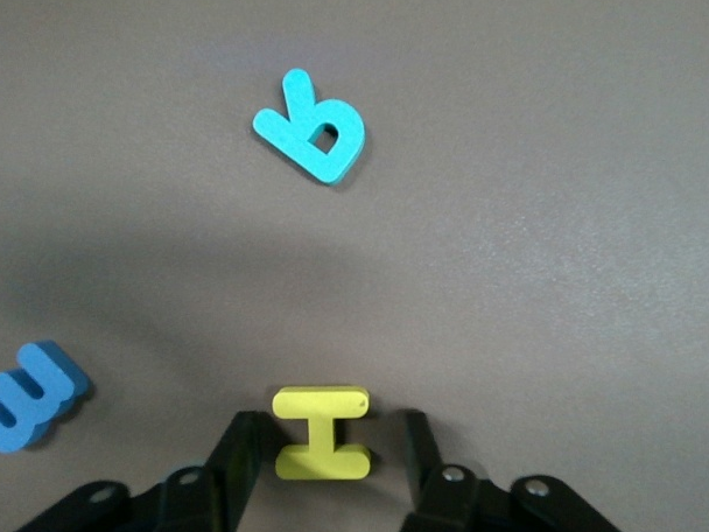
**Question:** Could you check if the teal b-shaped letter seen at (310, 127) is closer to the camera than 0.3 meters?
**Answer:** Yep

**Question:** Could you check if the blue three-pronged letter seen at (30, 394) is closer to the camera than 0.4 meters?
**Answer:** Yep

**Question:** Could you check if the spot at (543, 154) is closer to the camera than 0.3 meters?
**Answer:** Yep

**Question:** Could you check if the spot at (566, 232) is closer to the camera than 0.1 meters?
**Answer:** Nope

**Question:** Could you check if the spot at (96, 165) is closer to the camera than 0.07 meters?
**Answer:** Nope

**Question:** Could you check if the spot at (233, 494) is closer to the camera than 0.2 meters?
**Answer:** Yep

